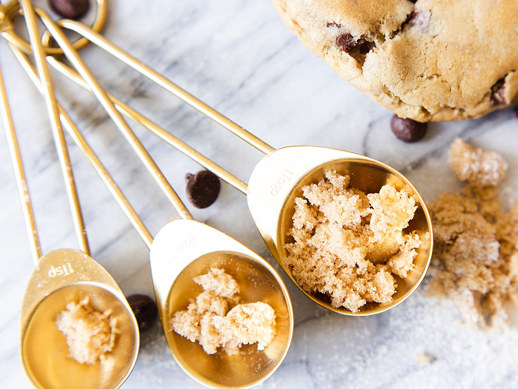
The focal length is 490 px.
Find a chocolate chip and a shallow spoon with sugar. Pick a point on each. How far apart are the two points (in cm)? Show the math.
Chocolate chip: pixel (68, 1), depth ≈ 14.3 cm
Shallow spoon with sugar: pixel (281, 177), depth ≈ 12.7 cm
Offset in the image plane ≈ 8.2 cm
Depth offset = 14.3 - 12.7 = 1.6 cm
Straight-line distance = √(offset in the image plane² + depth offset²) = √(8.2² + 1.6²) = 8.4 cm
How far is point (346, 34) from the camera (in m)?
0.120
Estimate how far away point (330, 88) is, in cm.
14.9
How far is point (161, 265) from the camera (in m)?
0.129
